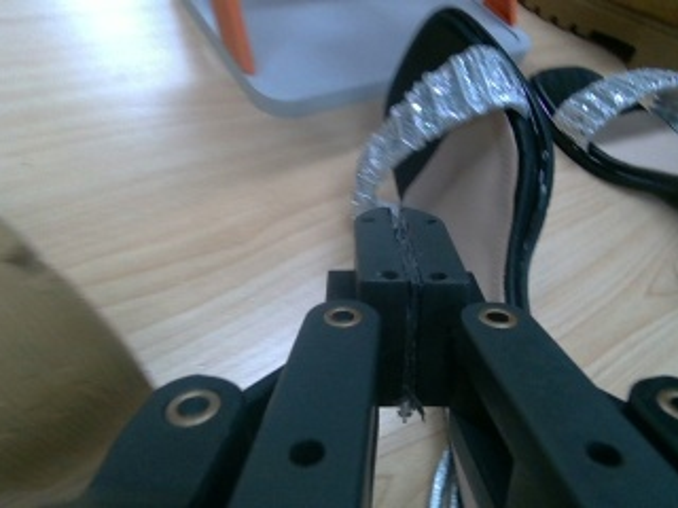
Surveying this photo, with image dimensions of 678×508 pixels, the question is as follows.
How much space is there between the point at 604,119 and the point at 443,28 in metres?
0.146

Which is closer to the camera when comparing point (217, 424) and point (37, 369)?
point (217, 424)

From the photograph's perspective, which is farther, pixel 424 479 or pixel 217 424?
pixel 424 479

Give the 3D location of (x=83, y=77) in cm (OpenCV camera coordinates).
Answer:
(-14.8, -10.3, 27.4)

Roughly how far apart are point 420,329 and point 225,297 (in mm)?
139

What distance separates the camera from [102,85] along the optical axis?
273 mm

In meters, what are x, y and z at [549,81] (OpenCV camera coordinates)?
(0.150, -0.123, 0.318)

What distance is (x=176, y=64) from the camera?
0.966 ft

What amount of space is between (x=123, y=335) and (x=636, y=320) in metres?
0.249

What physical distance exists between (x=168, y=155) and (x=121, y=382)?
0.154m

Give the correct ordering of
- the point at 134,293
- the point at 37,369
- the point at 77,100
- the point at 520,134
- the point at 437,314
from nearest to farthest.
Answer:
the point at 437,314, the point at 37,369, the point at 520,134, the point at 134,293, the point at 77,100

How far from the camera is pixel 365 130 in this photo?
0.943 feet

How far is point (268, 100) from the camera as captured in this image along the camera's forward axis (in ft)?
0.904

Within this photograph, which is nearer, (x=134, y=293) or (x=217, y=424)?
(x=217, y=424)

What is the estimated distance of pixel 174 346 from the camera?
0.192m

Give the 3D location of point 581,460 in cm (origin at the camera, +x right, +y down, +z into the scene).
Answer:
(2.6, 2.2, 4.8)

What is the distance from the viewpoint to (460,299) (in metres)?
0.084

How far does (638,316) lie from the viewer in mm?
236

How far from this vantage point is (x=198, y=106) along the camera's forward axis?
0.275 metres

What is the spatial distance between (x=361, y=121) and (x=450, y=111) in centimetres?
12.7

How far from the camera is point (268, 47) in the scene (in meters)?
0.305

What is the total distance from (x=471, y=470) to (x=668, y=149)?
32.2 centimetres

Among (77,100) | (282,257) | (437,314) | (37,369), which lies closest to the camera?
(437,314)
